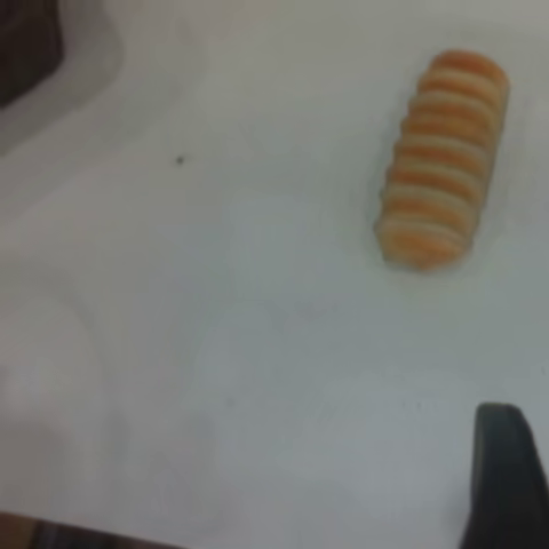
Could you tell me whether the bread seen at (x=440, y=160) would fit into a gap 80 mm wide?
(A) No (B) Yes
B

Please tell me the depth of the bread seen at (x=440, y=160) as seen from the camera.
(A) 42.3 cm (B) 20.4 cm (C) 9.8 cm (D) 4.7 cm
A

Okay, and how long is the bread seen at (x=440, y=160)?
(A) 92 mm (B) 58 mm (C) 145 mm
C

